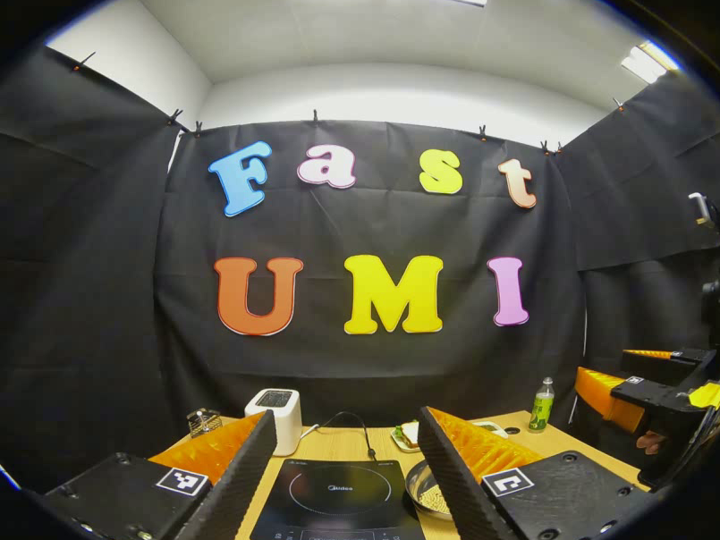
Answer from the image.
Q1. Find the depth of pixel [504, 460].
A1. 8 centimeters

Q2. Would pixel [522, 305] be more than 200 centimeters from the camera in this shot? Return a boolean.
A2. False

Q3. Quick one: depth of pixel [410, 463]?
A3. 56 centimeters

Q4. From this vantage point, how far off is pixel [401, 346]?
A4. 92 centimeters

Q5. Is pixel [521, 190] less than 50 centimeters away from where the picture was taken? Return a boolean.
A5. False

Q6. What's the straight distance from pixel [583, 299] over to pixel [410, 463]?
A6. 102 centimeters

